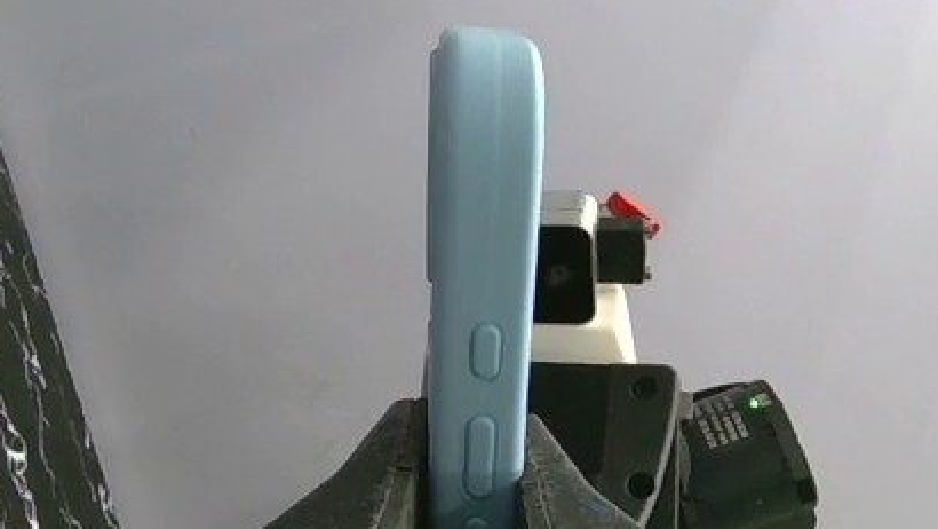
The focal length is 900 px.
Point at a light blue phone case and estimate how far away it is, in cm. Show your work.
Pixel: (483, 182)
Endpoints: (428, 444), (524, 447)
Size in pixels = √((524 - 428)² + (447 - 444)²) = 96 px
Actual size ≈ 1.2 cm
Distance from the camera = focal length × actual size / size in pixels = 900 × 1.2 / 96 = 11.2 cm
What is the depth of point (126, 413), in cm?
77.7
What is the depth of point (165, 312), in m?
0.773
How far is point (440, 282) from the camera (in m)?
0.107
